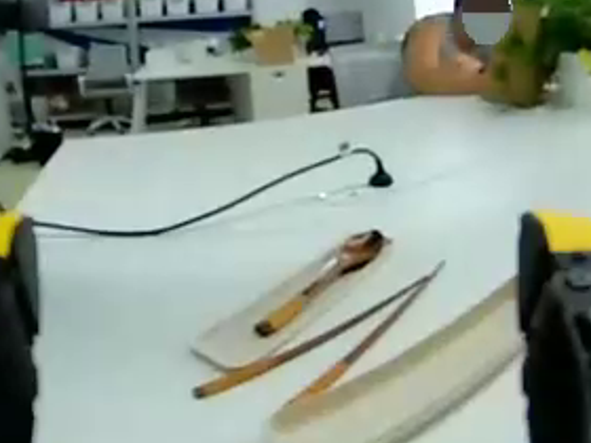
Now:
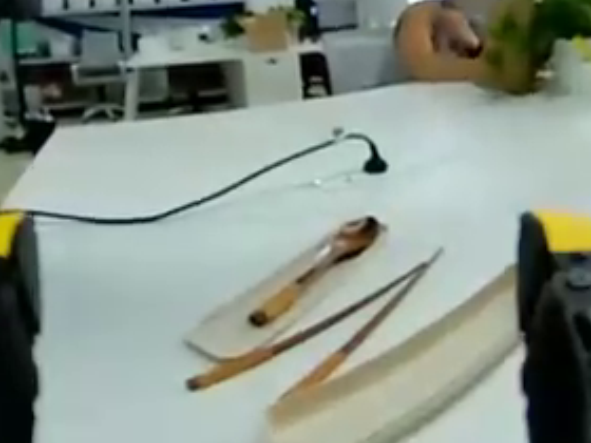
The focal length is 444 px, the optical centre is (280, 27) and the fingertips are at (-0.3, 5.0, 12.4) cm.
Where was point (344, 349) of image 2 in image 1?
[346, 359]
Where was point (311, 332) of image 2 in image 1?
[315, 342]
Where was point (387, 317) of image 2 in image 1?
[389, 328]
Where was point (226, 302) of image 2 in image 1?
[232, 313]
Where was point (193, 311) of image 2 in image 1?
[198, 321]
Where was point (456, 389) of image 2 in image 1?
[457, 396]
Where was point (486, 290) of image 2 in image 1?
[487, 301]
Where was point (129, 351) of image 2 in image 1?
[135, 359]
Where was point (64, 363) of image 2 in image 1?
[67, 371]
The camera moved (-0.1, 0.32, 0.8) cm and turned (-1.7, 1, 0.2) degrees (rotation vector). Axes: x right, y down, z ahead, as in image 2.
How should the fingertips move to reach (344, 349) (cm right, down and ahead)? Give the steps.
Match in image 1: (346, 359)
Lens distortion: too large to triangulate
Estimated depth: about 24.4 cm
Right of the camera: about 4.4 cm
Down from the camera: about 22.1 cm
From the fingertips = (right, down, depth) - fingertips = (4.4, 22.1, 24.4) - (-0.3, 5.0, 12.4) = (4.7, 17.1, 12.0) cm
Between the fingers? no
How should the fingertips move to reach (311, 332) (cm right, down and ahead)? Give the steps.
Match in image 1: (315, 342)
Lens distortion: too large to triangulate
Estimated depth: about 26.8 cm
Right of the camera: about 2.3 cm
Down from the camera: about 22.3 cm
From the fingertips = (right, down, depth) - fingertips = (2.3, 22.3, 26.8) - (-0.3, 5.0, 12.4) = (2.6, 17.3, 14.4) cm
Between the fingers? no
